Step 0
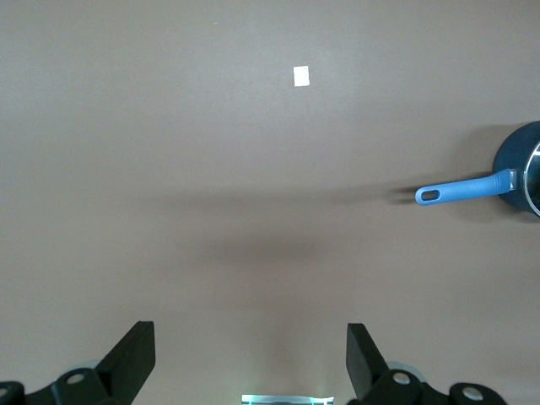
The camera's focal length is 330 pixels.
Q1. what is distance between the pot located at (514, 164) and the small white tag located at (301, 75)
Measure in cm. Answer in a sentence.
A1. It's about 37.8 centimetres.

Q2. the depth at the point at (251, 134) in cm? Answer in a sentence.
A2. The point at (251, 134) sits about 56.5 centimetres away.

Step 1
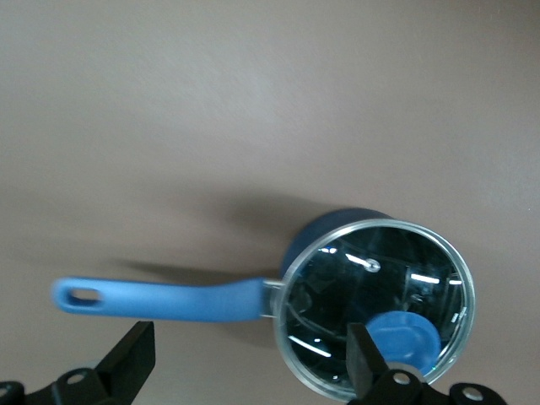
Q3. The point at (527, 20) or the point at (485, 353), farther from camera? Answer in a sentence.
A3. The point at (485, 353) sits farther back.

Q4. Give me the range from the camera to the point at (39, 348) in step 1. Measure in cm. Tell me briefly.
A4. Looks like 36.7 centimetres.

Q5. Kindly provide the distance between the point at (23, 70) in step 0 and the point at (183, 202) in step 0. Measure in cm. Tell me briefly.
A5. Around 33.9 centimetres.

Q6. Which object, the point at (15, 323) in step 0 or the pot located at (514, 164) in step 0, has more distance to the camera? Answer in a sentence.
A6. The point at (15, 323) in step 0, it's more distant.

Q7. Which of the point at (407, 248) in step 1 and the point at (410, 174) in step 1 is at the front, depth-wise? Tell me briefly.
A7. The point at (407, 248) in step 1.

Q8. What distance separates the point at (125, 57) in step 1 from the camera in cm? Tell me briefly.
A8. Looks like 31.5 centimetres.

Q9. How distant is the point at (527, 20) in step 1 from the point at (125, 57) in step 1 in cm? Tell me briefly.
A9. Around 39.8 centimetres.

